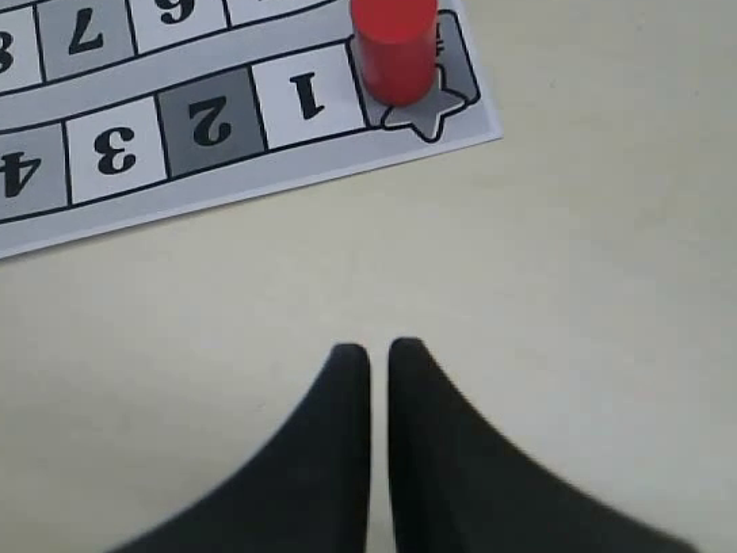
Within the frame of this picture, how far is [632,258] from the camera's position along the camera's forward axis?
0.28m

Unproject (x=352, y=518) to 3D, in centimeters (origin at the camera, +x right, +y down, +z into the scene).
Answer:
(-0.2, 2.4, 6.9)

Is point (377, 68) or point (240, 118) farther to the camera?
point (240, 118)

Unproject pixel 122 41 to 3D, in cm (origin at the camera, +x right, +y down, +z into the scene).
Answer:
(-11.9, -11.4, 31.5)

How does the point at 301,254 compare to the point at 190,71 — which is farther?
the point at 190,71

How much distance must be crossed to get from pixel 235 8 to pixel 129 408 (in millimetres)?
190

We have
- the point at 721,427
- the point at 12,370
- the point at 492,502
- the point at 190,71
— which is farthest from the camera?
the point at 190,71

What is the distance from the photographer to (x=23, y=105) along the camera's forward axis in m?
0.31

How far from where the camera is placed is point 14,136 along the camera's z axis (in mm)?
309

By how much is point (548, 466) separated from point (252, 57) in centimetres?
21.9

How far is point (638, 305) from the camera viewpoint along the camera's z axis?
0.27 meters

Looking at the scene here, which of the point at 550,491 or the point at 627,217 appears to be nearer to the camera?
the point at 550,491

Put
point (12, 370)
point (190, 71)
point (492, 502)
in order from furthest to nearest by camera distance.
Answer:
point (190, 71), point (12, 370), point (492, 502)

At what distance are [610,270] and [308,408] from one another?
217 mm

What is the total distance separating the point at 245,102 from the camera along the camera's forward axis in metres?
0.30

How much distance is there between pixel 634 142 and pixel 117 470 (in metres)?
0.26

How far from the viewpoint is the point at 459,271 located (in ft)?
0.92

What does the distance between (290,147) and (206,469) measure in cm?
14.1

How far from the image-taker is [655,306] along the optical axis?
0.896 feet

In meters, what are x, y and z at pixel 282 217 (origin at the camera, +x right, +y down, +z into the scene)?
(-0.038, -0.026, 0.292)

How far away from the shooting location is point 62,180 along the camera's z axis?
0.992 ft

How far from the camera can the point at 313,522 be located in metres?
0.06

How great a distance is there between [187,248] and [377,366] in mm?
196
